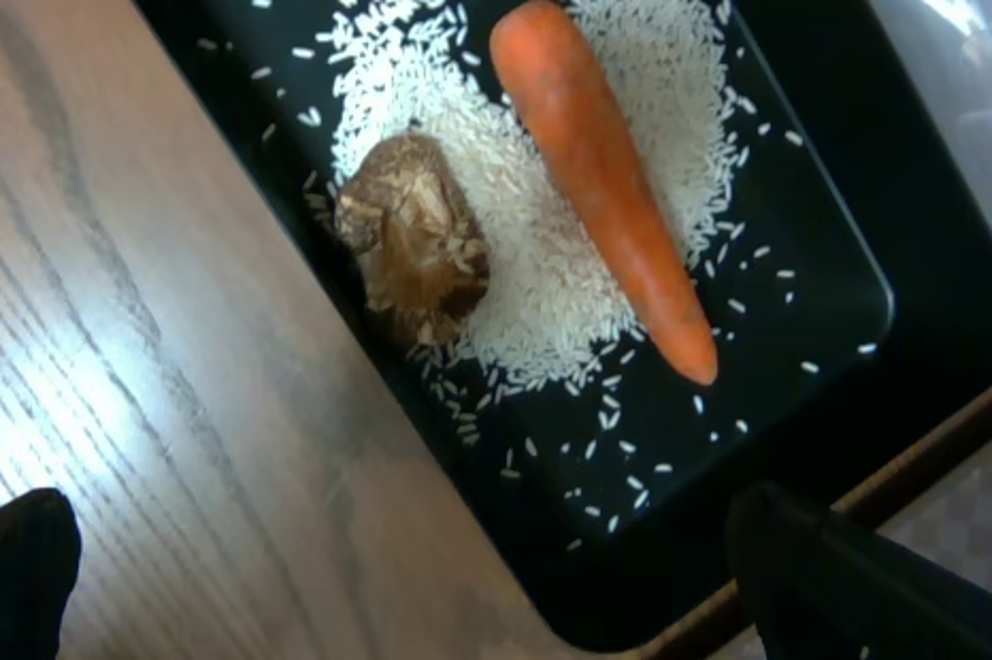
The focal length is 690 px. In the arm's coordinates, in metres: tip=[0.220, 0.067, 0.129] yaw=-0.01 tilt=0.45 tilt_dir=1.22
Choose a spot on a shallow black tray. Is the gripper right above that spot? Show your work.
Shallow black tray: at (907, 286)
Spot straight below the gripper: (337, 361)
Offset right in the picture ≈ 0.208 m
Offset up in the picture ≈ 0.026 m
Picture right, in the arm's axes = (cos(yaw), sin(yaw)) = (cos(-0.01), sin(-0.01)) = (1.000, -0.010)
Picture up, in the arm's axes = (-sin(yaw), cos(yaw)) = (0.010, 1.000)
Move = offset right × picture right + offset up × picture up = 0.208 × (1.000, -0.010) + 0.026 × (0.010, 1.000) = (0.208, 0.024) m
New position = tip + move = (0.220, 0.067) + (0.208, 0.024) = (0.428, 0.091) m
Length of the move = √(0.208² + 0.024²) = 0.209 m
Lined up (within 0.02 m)? 0.209 ≥ 0.02, so no
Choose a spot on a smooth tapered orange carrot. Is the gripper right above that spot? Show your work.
Smooth tapered orange carrot: at (554, 81)
Spot straight below the gripper: (337, 361)
Offset right in the picture ≈ 0.064 m
Offset up in the picture ≈ 0.090 m
Picture right, in the arm's axes = (cos(yaw), sin(yaw)) = (cos(-0.01), sin(-0.01)) = (1.000, -0.010)
Picture up, in the arm's axes = (-sin(yaw), cos(yaw)) = (0.010, 1.000)
Move = offset right × picture right + offset up × picture up = 0.064 × (1.000, -0.010) + 0.090 × (0.010, 1.000) = (0.065, 0.089) m
New position = tip + move = (0.220, 0.067) + (0.065, 0.089) = (0.285, 0.156) m
Length of the move = √(0.065² + 0.089²) = 0.110 m
Lined up (within 0.02 m)? 0.110 ≥ 0.02, so no
